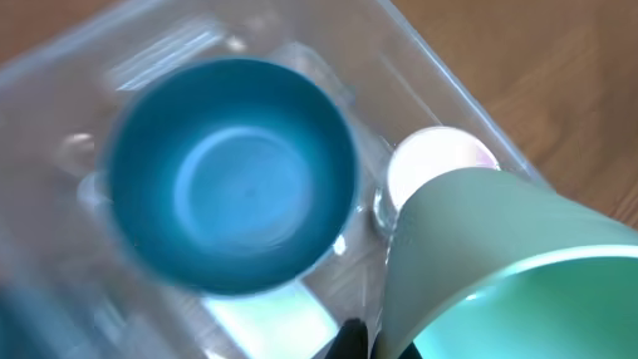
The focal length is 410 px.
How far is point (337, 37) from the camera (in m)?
0.354
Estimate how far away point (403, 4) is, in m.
0.437
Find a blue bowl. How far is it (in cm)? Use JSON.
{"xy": [231, 165], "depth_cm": 33.8}
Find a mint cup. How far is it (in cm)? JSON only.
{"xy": [567, 320], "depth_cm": 12.5}
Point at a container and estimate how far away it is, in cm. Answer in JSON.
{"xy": [170, 352], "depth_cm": 33.2}
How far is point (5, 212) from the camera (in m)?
0.334
